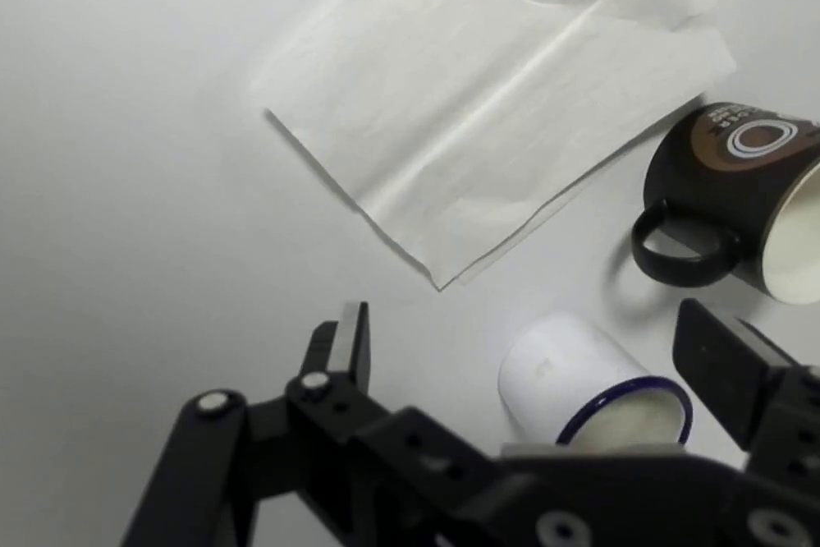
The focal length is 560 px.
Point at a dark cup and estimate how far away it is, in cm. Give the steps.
Location: (750, 186)
Edges: (753, 286), (792, 117)
Size in the image = √((792 − 753)² + (286 − 117)²) = 173 px
Physical size ≈ 8.9 cm
Distance from the camera = focal length × physical size / size in the image = 560 × 8.9 / 173 = 28.8 cm
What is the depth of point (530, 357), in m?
0.352
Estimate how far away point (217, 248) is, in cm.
28.1
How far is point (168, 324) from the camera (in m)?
0.290
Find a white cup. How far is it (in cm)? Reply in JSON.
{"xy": [565, 370], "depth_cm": 32.8}
